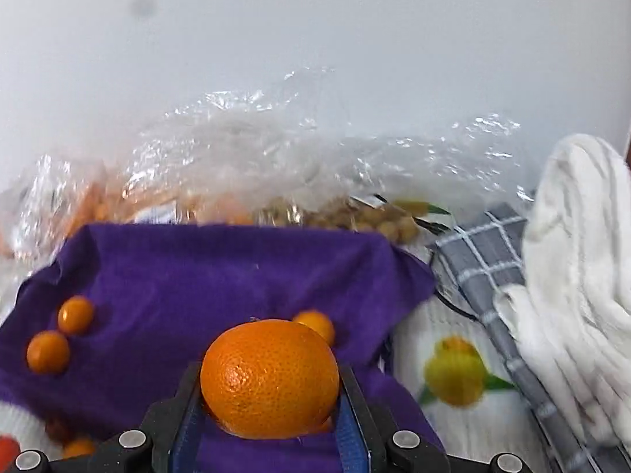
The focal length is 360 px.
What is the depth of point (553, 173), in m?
0.238
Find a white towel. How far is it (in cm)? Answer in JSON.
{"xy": [558, 319], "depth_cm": 18.5}
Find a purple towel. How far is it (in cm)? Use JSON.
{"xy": [163, 287], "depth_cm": 32.7}
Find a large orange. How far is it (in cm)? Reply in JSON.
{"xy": [269, 376], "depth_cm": 9.3}
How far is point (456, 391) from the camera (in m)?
0.222
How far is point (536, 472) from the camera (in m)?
0.161
